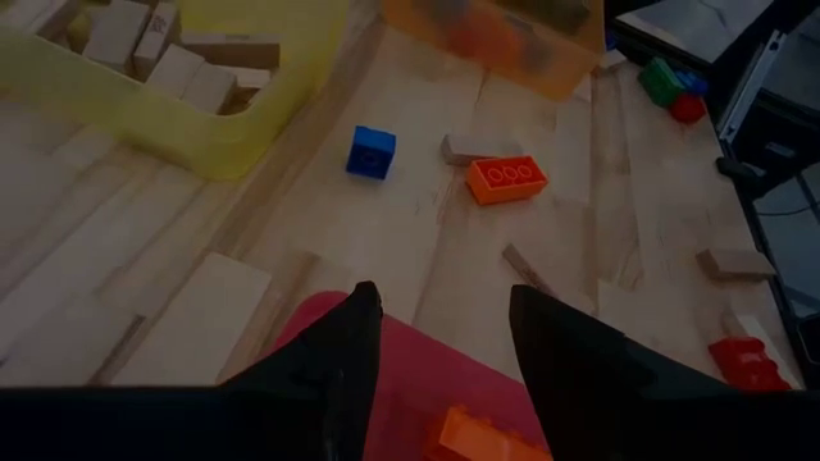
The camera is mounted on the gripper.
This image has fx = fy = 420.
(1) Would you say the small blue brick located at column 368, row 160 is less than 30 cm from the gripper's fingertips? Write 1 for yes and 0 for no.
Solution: 1
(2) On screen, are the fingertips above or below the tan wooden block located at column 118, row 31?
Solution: below
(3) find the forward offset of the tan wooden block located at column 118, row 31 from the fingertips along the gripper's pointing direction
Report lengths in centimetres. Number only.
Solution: 22.8
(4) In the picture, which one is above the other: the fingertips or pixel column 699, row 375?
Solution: the fingertips
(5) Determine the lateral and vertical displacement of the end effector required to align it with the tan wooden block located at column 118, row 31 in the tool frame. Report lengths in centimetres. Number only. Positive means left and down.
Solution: +22.2, -9.2
